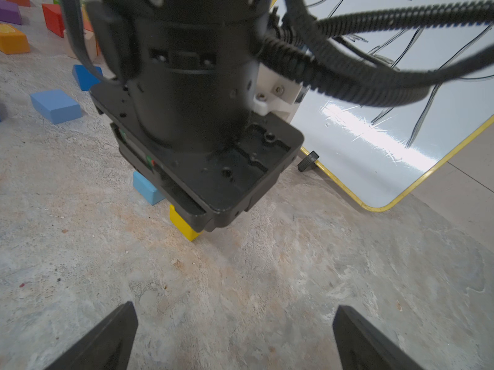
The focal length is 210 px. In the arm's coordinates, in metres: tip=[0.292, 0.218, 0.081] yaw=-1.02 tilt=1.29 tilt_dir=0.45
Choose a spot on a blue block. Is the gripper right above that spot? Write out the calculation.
Blue block: at (54, 104)
Spot straight below the gripper: (199, 352)
Gap right in the image ~ -0.184 m
Gap up in the image ~ 0.181 m
Image right, in the arm's axes = (cos(yaw), sin(yaw)) = (cos(-1.02), sin(-1.02)) = (0.523, -0.852)
Image up, in the arm's axes = (-sin(yaw), cos(yaw)) = (0.852, 0.523)
Move = gap right * image right + gap up * image up = -0.184 * (0.523, -0.852) + 0.181 * (0.852, 0.523) = (0.058, 0.251) m
Target = tip + move = (0.292, 0.218) + (0.058, 0.251) = (0.350, 0.469) m
Length of the move = sqrt(0.058**2 + 0.251**2) = 0.258 m
Lined up (within 0.02 m)? 0.258 >= 0.02, so no
